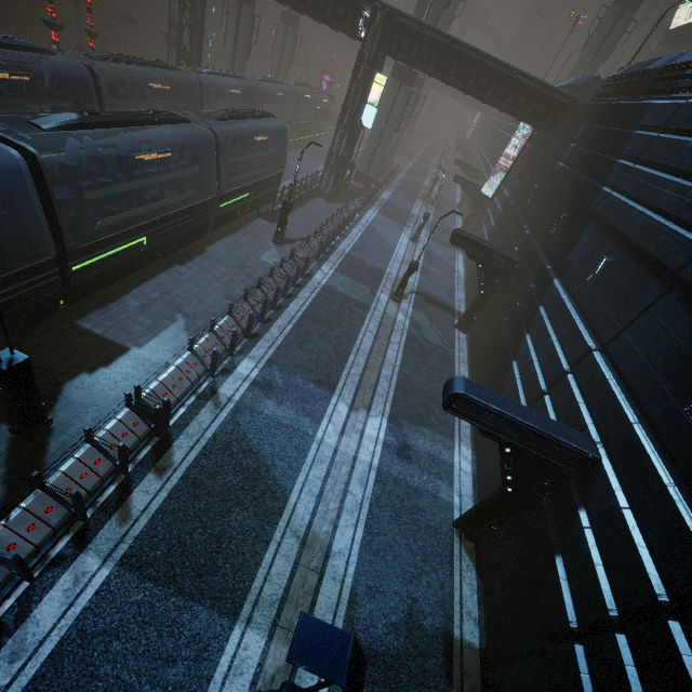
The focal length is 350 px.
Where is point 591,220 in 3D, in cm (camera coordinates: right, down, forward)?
(925, -474, 1301)

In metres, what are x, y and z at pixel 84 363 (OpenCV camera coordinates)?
(-7.74, 0.53, 10.26)

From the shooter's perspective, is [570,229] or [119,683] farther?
[570,229]

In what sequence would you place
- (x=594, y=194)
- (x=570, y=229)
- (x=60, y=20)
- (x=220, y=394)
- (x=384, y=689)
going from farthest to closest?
(x=60, y=20)
(x=570, y=229)
(x=594, y=194)
(x=220, y=394)
(x=384, y=689)

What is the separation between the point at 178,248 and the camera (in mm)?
16047

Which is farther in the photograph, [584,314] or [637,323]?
[584,314]

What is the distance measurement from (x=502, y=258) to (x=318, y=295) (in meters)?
9.39

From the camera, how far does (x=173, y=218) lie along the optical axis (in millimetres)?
14359

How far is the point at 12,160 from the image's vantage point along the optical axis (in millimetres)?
8398

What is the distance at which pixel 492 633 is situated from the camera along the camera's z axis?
855 centimetres

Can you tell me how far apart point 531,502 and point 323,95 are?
52.7 meters

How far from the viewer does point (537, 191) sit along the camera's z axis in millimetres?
20172

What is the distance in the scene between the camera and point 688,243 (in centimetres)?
803

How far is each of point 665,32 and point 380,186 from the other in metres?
37.1

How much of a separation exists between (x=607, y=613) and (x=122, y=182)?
17.2 metres

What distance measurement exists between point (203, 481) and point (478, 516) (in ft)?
25.5

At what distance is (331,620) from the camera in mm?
7855

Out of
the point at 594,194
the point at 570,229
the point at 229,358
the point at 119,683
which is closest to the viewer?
the point at 119,683

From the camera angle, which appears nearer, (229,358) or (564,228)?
(229,358)

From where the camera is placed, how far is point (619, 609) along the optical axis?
238 inches

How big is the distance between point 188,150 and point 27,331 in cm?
905

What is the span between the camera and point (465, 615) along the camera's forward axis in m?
8.95

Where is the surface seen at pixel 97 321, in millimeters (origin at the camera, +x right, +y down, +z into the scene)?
(-8270, -811, 11531)
